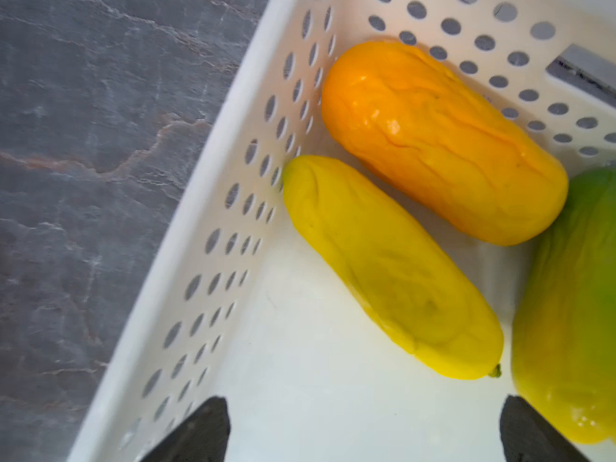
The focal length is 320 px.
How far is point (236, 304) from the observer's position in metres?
0.151

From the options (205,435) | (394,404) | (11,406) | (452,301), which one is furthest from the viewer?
(11,406)

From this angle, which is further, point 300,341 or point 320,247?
point 300,341

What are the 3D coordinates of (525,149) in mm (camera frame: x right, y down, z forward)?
(89, -31, 117)

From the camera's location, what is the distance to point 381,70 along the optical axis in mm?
125

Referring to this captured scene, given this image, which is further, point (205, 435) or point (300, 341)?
point (300, 341)

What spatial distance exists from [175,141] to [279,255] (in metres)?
0.079

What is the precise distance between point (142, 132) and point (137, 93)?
2.0cm

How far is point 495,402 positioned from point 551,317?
0.190 feet

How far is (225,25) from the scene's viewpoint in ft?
0.605

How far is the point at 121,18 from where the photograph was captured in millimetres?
189

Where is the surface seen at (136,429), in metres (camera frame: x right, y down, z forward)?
(-0.052, 0.058, 0.108)

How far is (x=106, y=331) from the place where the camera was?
178mm

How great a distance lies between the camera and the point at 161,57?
7.32 inches

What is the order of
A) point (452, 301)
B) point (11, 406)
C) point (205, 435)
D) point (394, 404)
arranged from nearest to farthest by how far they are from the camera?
point (205, 435) → point (452, 301) → point (394, 404) → point (11, 406)

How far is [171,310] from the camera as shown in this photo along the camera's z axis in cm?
9.7

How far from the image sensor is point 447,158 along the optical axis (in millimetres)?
119

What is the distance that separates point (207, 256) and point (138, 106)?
119 mm

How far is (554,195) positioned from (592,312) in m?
0.047

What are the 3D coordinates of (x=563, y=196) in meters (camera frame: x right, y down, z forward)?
(0.106, -0.014, 0.116)

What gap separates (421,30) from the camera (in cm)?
11.6

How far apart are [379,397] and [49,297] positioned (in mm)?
173

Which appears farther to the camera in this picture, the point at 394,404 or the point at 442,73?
the point at 394,404
